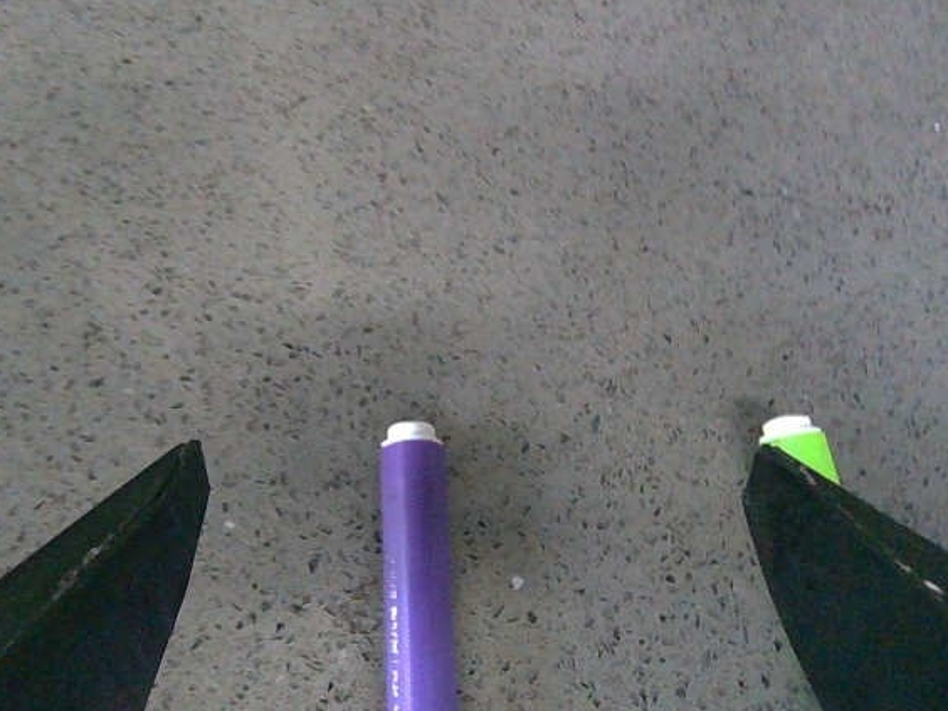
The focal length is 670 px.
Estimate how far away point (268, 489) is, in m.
0.165
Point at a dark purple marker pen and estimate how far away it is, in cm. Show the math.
Location: (419, 616)
Endpoints: (384, 574), (450, 572)
Apparent size = sqrt((450 - 384)**2 + (574 - 572)**2) = 66 px
Physical size ~ 1.5 cm
Depth = focal length * physical size / apparent size = 670 * 1.5 / 66 = 15.2 cm
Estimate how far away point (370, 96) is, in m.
0.221
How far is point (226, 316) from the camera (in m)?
0.184
